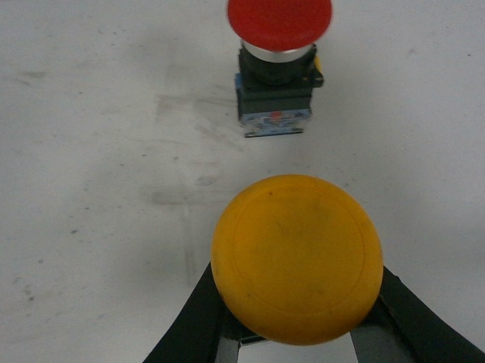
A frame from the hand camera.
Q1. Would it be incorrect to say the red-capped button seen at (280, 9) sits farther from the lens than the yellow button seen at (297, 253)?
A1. no

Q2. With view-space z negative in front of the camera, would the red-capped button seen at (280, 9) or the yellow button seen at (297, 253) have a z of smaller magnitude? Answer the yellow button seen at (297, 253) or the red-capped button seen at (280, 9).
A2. the yellow button

